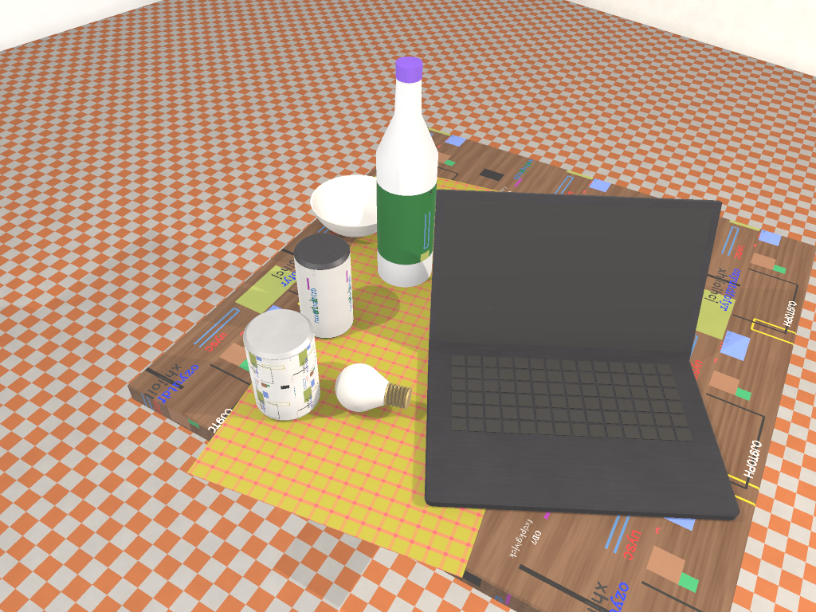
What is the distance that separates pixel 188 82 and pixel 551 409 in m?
2.378

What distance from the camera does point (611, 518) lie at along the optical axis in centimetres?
70.8

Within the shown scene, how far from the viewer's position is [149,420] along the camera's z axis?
1.543 metres

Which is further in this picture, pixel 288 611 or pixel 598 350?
pixel 288 611

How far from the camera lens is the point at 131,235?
2013 mm

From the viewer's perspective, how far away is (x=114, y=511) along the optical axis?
1.381 meters

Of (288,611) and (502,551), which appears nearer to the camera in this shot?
(502,551)

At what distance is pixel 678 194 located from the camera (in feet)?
7.277

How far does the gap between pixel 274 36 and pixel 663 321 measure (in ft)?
8.699

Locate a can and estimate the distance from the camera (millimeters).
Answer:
(324,284), 811 millimeters

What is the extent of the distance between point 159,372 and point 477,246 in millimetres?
406

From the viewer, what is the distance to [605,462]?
741mm

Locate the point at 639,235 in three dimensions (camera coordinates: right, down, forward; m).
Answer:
(0.263, -0.080, 0.794)

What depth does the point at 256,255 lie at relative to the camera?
6.429 ft

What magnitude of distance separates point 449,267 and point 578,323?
0.171 meters

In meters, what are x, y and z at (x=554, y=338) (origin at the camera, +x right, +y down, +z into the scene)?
(0.177, 0.039, 0.846)

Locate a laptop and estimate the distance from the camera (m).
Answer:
[570,356], 0.850 m

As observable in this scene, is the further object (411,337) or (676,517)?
(411,337)

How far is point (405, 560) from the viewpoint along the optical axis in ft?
4.331
